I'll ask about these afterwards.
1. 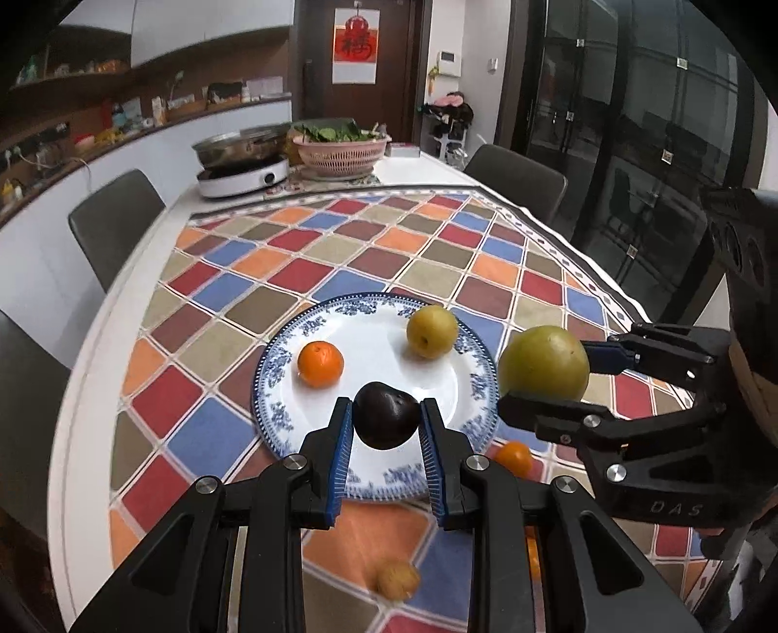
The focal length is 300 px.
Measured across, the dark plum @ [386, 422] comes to 2.7 cm.
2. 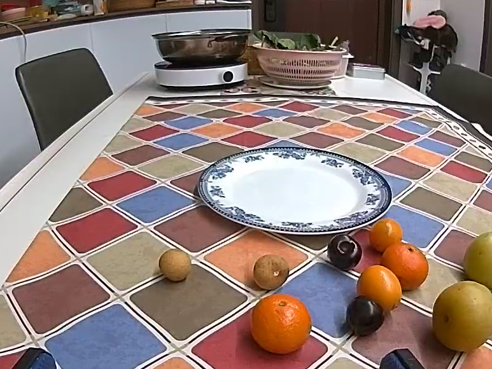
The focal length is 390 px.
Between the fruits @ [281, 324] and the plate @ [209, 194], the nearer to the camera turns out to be the fruits.
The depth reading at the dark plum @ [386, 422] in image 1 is 10.9 cm.
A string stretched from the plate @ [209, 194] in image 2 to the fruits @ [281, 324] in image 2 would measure 21.7 cm.
